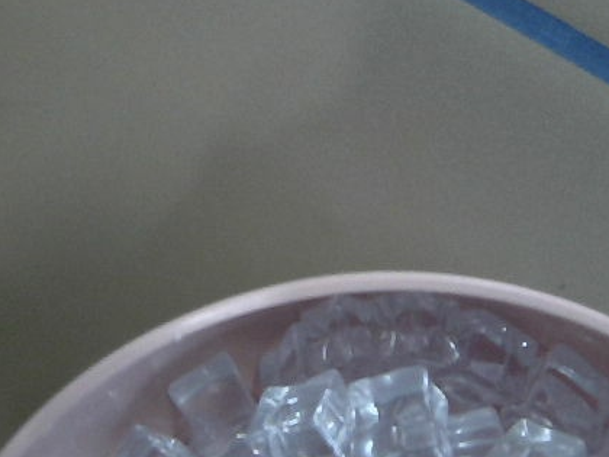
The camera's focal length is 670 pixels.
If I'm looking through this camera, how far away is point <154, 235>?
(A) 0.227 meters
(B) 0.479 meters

A

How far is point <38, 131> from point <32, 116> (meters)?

0.005 meters

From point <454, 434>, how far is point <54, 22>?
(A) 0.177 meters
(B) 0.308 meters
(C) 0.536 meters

A

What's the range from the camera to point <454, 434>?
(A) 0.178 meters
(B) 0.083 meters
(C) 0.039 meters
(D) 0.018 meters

A

